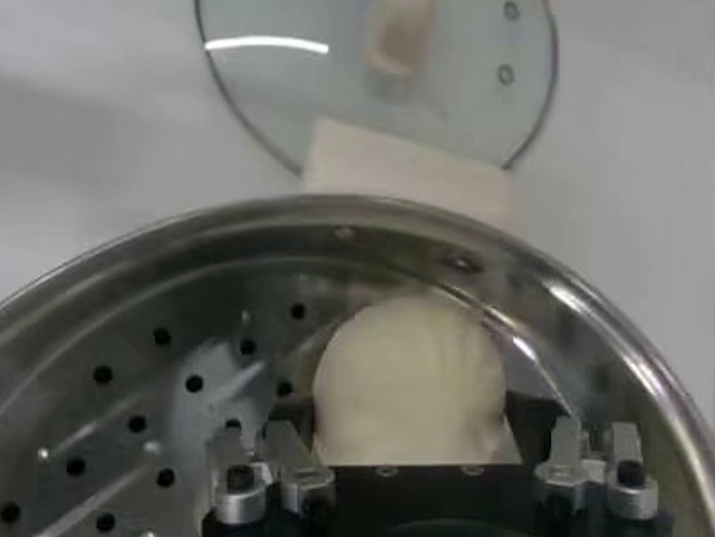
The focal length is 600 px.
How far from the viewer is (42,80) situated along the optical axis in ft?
1.260

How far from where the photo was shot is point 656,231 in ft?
1.449

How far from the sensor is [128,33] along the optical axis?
0.401 meters

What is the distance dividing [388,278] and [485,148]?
22.5cm

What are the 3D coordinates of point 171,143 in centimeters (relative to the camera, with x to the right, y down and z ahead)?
(-12.0, -8.1, 39.4)

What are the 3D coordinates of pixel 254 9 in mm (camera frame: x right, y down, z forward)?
(-71, -180, 421)

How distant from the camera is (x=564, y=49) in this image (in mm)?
464

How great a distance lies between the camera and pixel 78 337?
0.222 meters

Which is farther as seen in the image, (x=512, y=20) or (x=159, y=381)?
(x=512, y=20)

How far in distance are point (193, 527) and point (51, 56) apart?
0.312 m

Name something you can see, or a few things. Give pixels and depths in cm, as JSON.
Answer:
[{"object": "baozi", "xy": [407, 379], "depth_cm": 22.7}]

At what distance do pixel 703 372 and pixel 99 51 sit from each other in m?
0.476

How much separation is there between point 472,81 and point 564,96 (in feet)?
0.250

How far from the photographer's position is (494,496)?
149mm

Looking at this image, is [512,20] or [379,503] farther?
[512,20]

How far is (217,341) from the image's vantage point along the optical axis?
0.775ft

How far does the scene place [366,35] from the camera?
433 millimetres

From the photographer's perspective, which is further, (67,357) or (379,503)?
(67,357)
